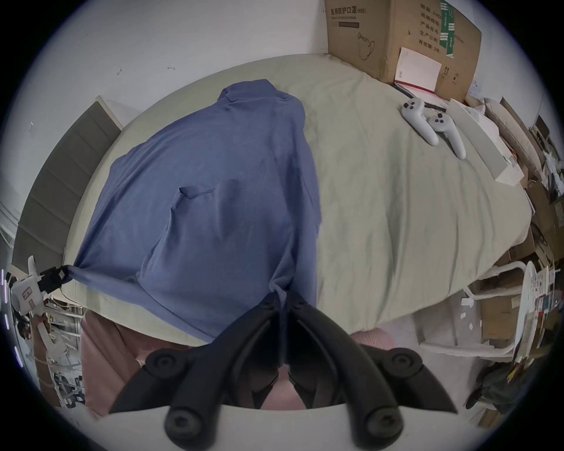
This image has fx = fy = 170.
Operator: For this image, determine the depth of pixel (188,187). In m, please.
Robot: 0.230
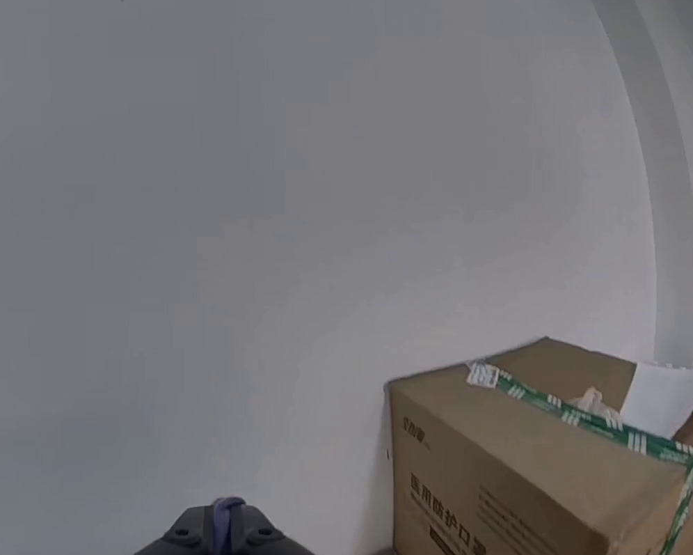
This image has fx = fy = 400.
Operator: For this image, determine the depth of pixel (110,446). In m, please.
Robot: 0.650
